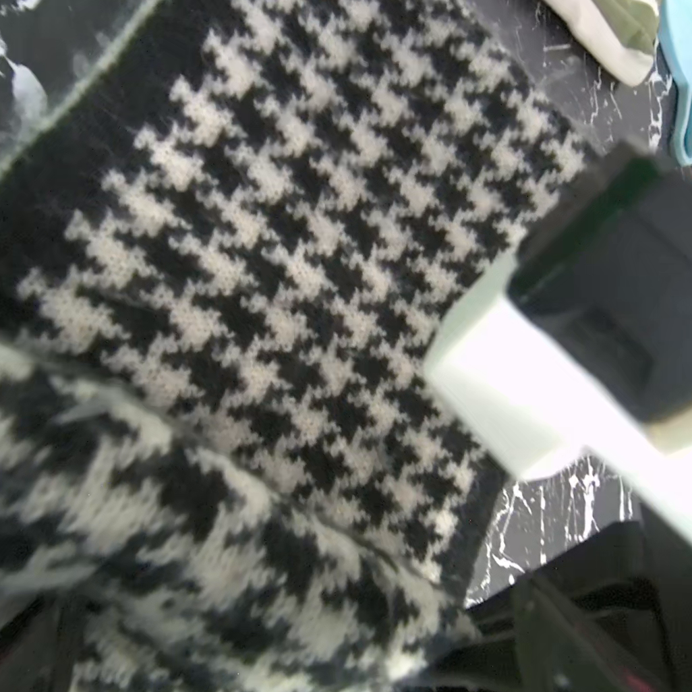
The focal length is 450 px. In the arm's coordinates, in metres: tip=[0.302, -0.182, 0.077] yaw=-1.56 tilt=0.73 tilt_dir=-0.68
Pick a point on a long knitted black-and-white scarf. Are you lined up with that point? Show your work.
Long knitted black-and-white scarf: pixel (218, 206)
Where the gripper would land if it went straight down: (211, 527)
Offset right in the image ≈ 0.001 m
Offset up in the image ≈ 0.099 m
Image right, in the arm's axes = (cos(yaw), sin(yaw)) = (cos(-1.56), sin(-1.56)) = (0.011, -1.000)
Image up, in the arm's axes = (-sin(yaw), cos(yaw)) = (1.000, 0.011)
Move = offset right · image right + offset up · image up = 0.001 · (0.011, -1.000) + 0.099 · (1.000, 0.011) = (0.099, 0.000) m
New position = tip + move = (0.302, -0.182) + (0.099, 0.000) = (0.401, -0.182) m
Distance to move = √(0.099² + 0.000²) = 0.099 m
Lined up (within 0.02 m)? 0.099 ≥ 0.02, so no
